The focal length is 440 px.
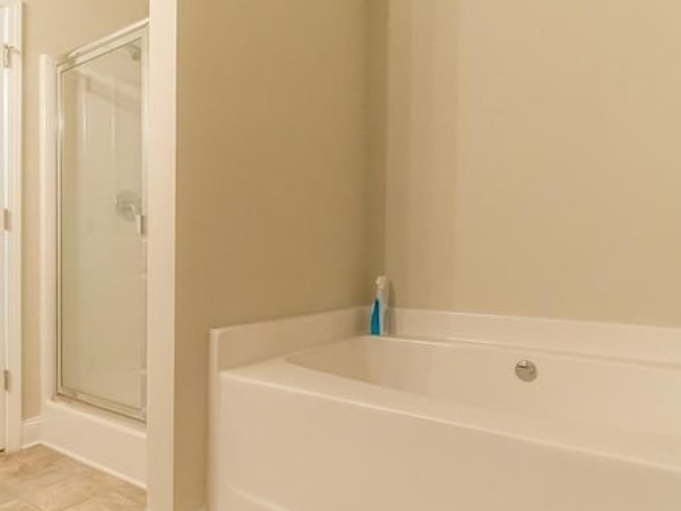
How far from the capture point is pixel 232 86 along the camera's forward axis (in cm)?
125

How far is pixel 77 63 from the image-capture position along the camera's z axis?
75.1 inches

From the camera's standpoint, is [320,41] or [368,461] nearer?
[368,461]

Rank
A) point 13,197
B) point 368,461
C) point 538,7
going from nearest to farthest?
point 368,461 → point 538,7 → point 13,197

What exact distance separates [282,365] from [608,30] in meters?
1.44

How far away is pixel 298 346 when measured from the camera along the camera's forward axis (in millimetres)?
1434

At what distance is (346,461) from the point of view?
3.01 ft

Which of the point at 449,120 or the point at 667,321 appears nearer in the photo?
the point at 667,321

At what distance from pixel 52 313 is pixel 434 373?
165cm

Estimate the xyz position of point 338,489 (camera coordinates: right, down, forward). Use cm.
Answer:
(0, 51, 93)

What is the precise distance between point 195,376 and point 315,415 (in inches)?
14.6

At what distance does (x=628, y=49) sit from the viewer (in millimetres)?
1386

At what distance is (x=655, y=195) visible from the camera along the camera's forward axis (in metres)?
1.34

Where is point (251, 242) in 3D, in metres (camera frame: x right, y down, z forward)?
(-0.27, -0.04, 1.31)

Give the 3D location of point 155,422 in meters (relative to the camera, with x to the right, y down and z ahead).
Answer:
(-0.49, 0.44, 1.11)

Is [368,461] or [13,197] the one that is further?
[13,197]

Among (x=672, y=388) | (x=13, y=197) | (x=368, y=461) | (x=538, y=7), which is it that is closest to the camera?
(x=368, y=461)

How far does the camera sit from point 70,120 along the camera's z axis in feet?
6.44

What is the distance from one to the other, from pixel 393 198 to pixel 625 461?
131cm

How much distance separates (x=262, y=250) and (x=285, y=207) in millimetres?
178

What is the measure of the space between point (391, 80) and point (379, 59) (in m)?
0.10

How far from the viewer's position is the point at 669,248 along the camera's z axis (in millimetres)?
1324

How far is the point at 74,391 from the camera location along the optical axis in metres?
1.81
